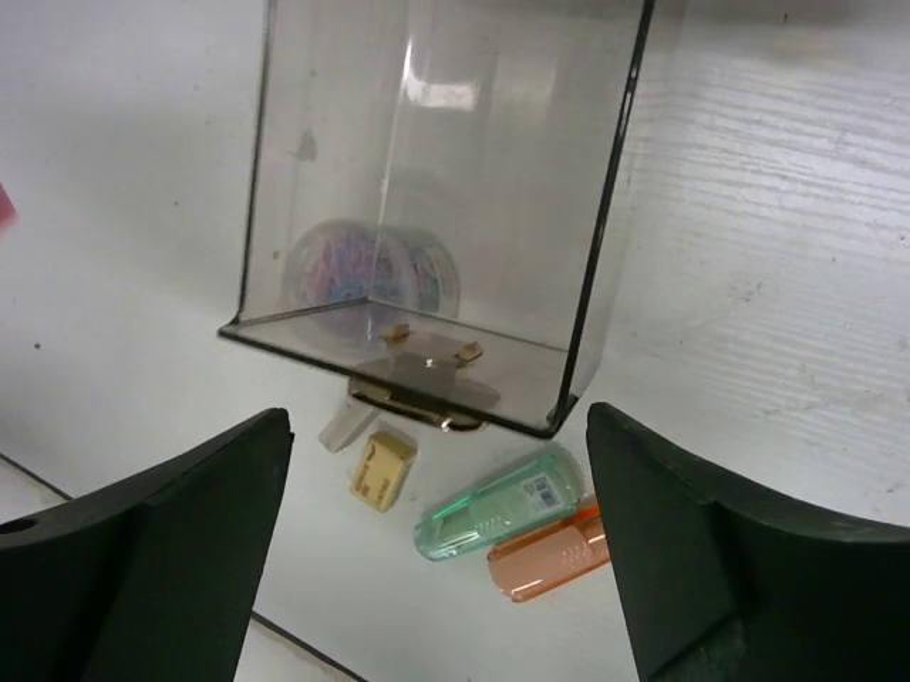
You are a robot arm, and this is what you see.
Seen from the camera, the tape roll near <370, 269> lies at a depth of 27.0cm.
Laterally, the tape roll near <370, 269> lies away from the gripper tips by 3.6cm to the left.
